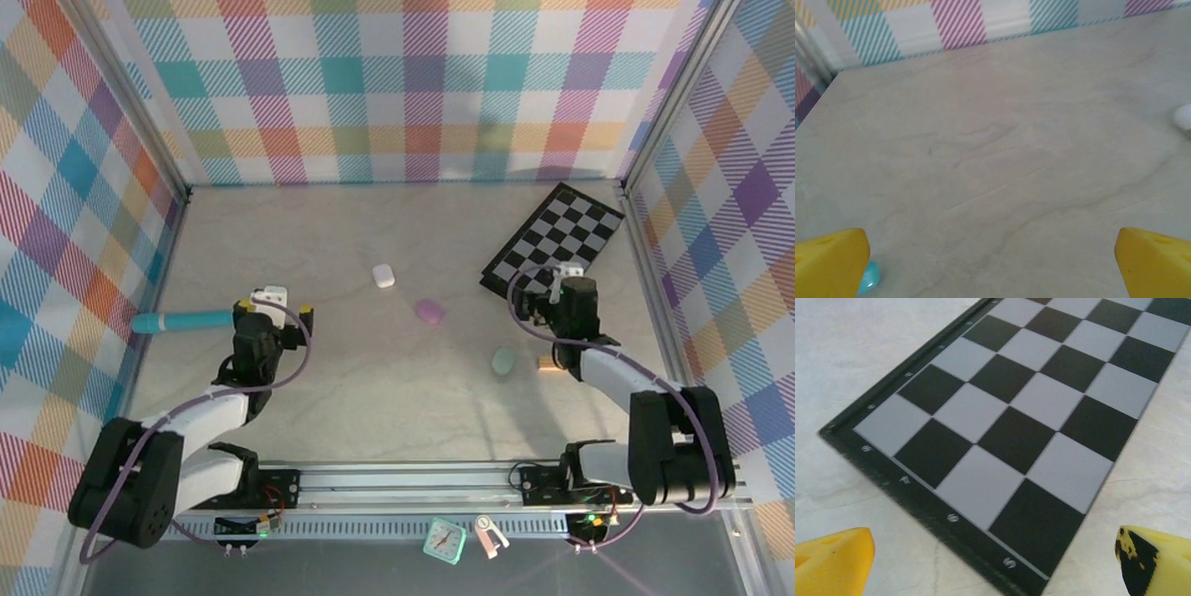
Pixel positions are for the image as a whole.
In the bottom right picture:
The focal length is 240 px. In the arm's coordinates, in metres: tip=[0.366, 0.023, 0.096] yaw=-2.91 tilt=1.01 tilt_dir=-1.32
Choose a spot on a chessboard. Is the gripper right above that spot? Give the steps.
Chessboard: pixel (1030, 416)
Where the gripper would land: (996, 555)
Offset right in the picture ≈ 0.025 m
Offset up in the picture ≈ 0.090 m
Picture right, in the arm's axes = (cos(yaw), sin(yaw)) = (cos(-2.91), sin(-2.91)) = (-0.973, -0.230)
Picture up, in the arm's axes = (-sin(yaw), cos(yaw)) = (0.230, -0.973)
Move = offset right × picture right + offset up × picture up = 0.025 × (-0.973, -0.230) + 0.090 × (0.230, -0.973) = (-0.004, -0.093) m
Goal = tip + move = (0.366, 0.023) + (-0.004, -0.093) = (0.362, -0.070) m
Length of the move = √((-0.004)² + (-0.093)²) = 0.093 m
Lined up (within 0.02 m)? 0.093 ≥ 0.02, so no
